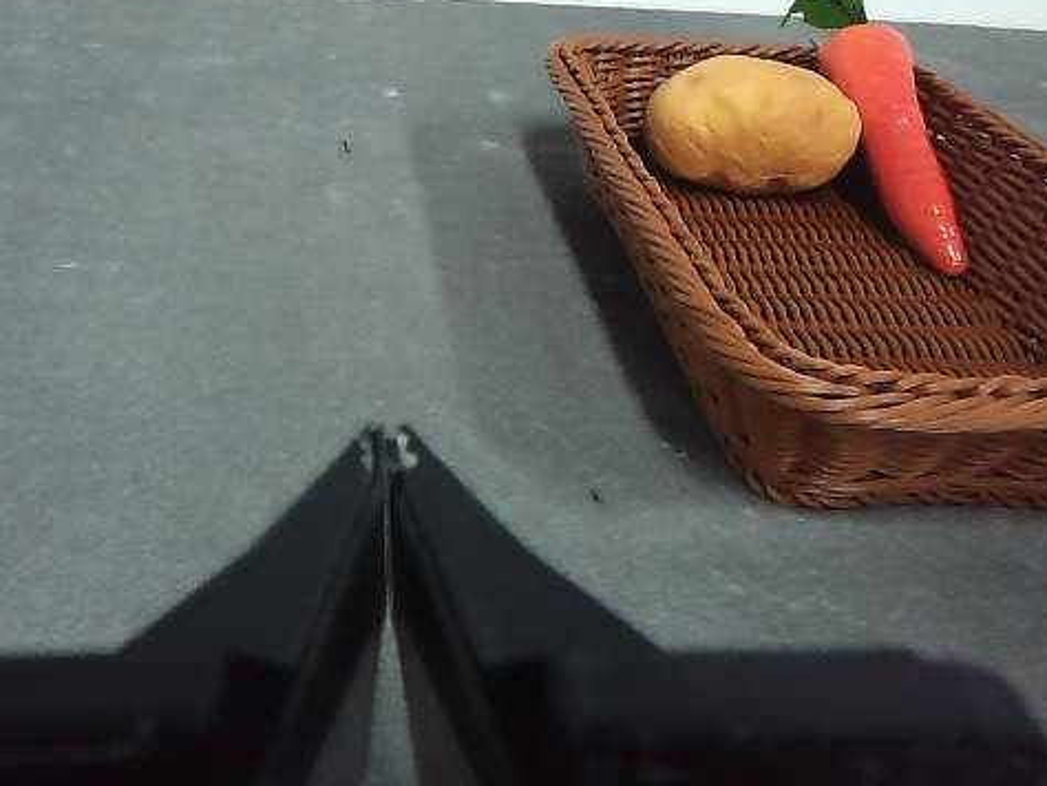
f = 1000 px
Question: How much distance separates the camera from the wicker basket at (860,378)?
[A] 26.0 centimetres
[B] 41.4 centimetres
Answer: A

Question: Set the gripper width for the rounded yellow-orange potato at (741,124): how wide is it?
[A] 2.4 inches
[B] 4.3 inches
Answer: A

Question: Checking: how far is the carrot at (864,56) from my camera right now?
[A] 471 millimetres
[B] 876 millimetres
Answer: A

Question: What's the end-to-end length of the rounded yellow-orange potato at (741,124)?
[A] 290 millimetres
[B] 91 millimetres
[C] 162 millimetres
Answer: B

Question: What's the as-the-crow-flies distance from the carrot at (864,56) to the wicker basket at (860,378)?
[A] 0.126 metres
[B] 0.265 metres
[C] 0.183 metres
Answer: B

